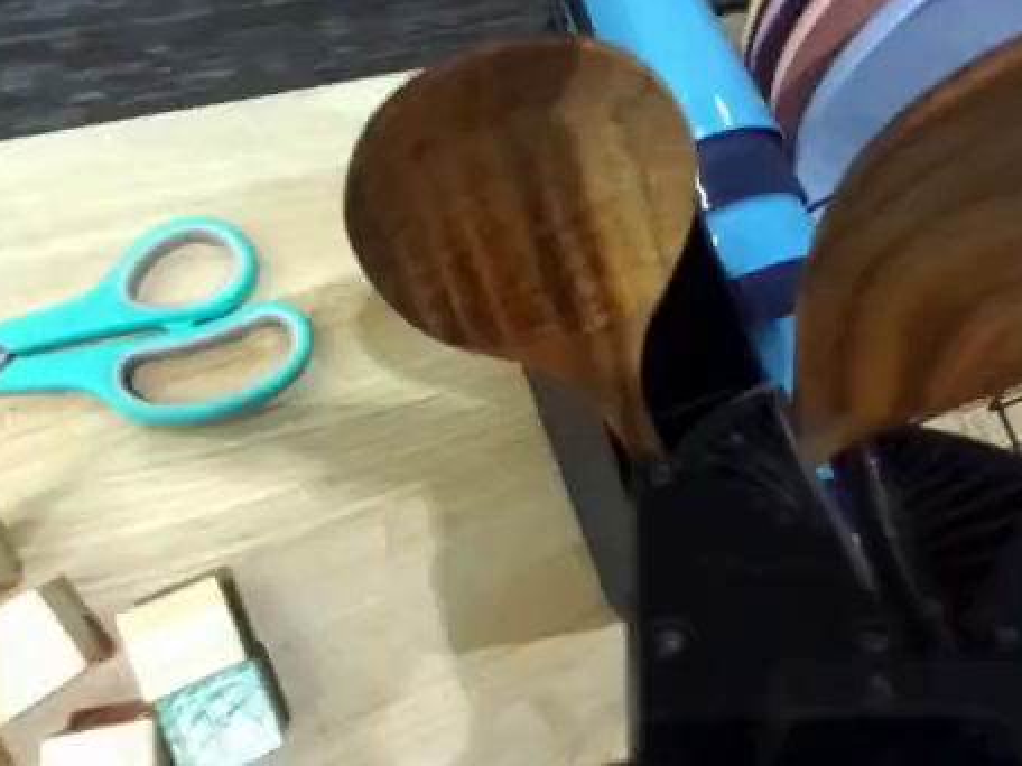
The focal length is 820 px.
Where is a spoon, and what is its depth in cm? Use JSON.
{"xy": [525, 164], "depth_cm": 15.3}
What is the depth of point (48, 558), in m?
0.281
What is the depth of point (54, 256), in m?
0.308
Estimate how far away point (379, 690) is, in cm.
30.5
